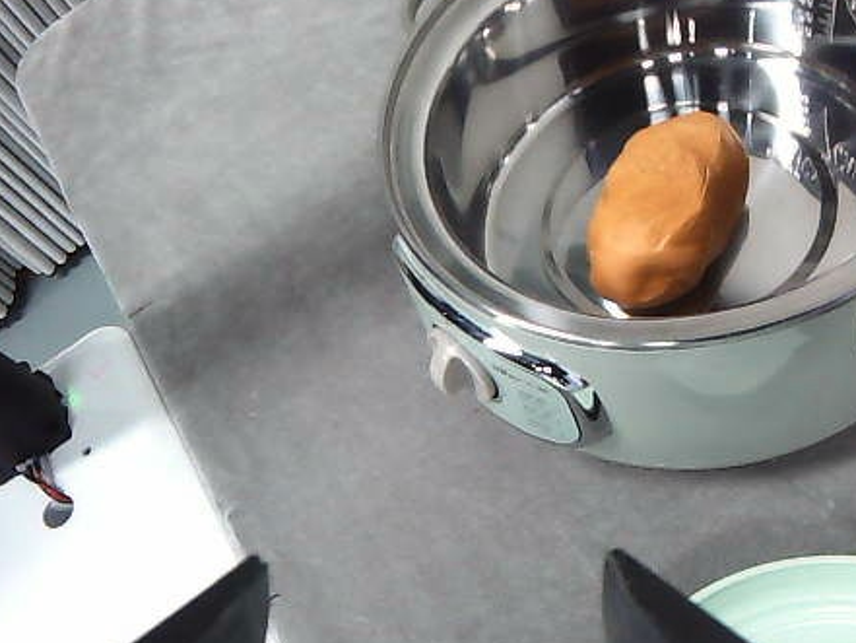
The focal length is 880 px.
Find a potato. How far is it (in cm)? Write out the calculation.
Position in the image: (668, 204)
Endpoints: (615, 302), (721, 116)
Span in the image = √((721 − 615)² + (302 − 116)²) = 214 px
Real span ≈ 8.9 cm
Depth = focal length × real span / span in the image = 880 × 8.9 / 214 = 36.6 cm
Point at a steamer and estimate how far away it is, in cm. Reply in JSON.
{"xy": [707, 385], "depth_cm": 31.5}
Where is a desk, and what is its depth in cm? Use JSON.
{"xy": [301, 377], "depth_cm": 50.1}
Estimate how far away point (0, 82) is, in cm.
142.9
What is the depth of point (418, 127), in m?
0.392
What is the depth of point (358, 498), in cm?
45.6
